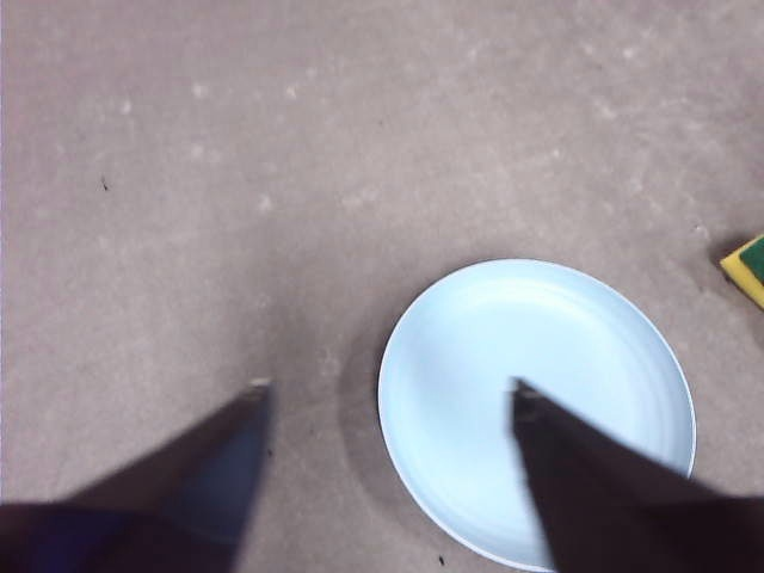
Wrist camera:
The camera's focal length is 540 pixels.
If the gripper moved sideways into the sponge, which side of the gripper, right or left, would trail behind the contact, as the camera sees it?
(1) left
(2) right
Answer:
1
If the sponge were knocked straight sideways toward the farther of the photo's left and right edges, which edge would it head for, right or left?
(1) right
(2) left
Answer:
2
